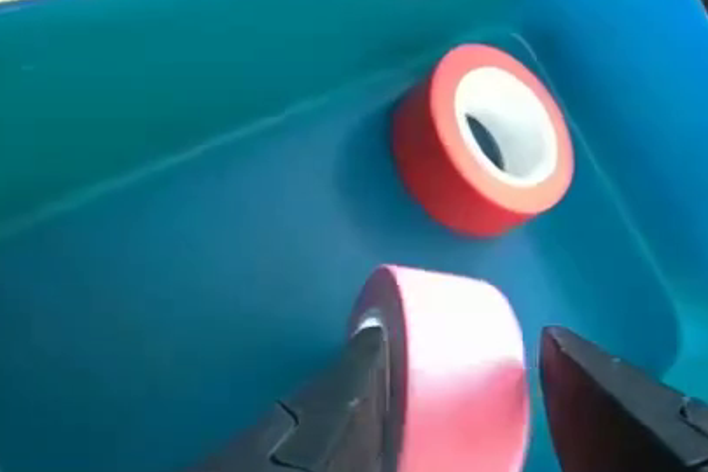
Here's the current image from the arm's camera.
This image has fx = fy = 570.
Query: How much more forward travel do the fingers need to be level with the red tape roll at (481, 193)? Tell me briefly.
Result: 81 mm from the fingertips.
Query: Gripper-to-red tape roll at (481, 193) alignment offset, please. Tell me briefly.
Result: About 8 mm right and 13 mm up.
